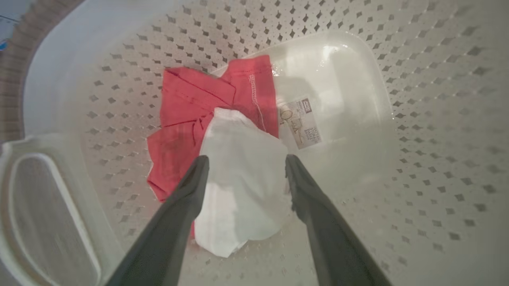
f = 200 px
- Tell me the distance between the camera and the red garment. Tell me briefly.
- It's 20.3 centimetres away.
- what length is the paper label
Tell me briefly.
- It's 5.8 centimetres long.
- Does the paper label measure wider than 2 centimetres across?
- yes
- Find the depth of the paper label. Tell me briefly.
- 23.9 centimetres.
